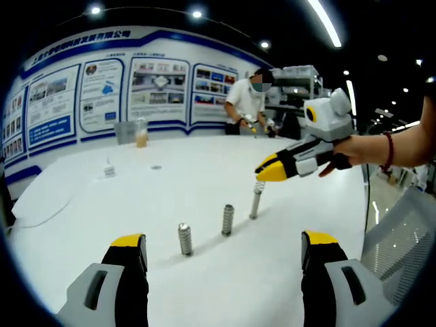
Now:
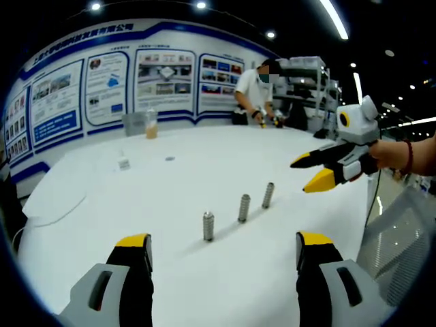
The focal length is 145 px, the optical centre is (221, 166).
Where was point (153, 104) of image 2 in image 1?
[146, 113]
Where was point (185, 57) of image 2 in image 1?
[179, 67]
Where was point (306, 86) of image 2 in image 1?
[299, 96]
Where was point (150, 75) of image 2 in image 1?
[144, 84]
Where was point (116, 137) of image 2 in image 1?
[108, 145]
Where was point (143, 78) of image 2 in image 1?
[137, 87]
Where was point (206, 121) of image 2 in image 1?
[199, 132]
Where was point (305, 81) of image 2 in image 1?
[298, 91]
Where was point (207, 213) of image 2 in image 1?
[183, 225]
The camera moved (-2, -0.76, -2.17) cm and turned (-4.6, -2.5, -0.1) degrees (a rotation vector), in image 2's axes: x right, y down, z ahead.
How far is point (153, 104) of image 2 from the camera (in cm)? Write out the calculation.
Same point in image 1: (146, 113)
Lens distortion: too large to triangulate
Estimated depth ≈ 181.4 cm
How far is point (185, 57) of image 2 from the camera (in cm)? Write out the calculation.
Same point in image 1: (179, 67)
Lens distortion: too large to triangulate
Estimated depth ≈ 172.5 cm
